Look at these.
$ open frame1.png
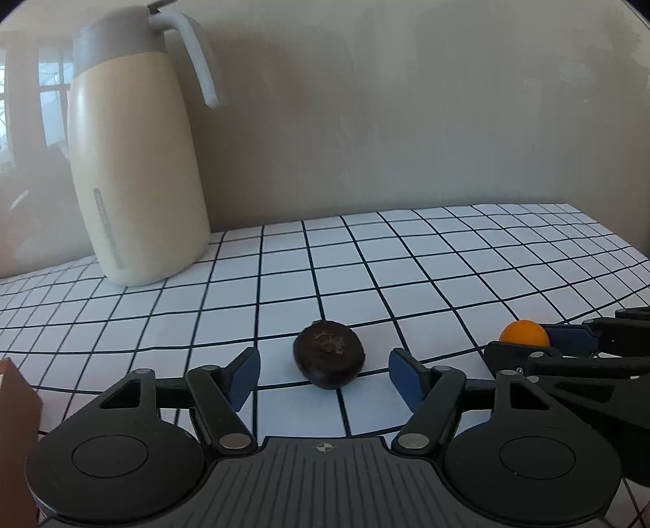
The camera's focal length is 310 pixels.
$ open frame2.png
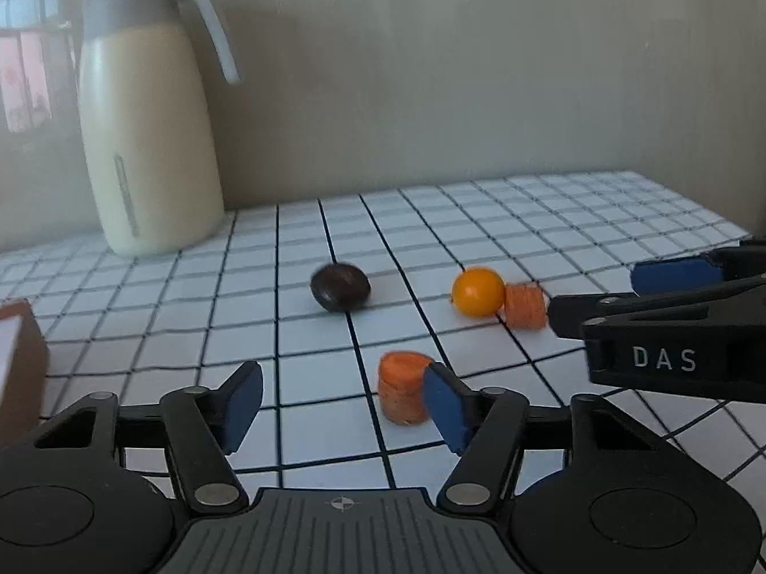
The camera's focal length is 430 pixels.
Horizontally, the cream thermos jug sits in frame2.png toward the left.
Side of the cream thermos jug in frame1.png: left.
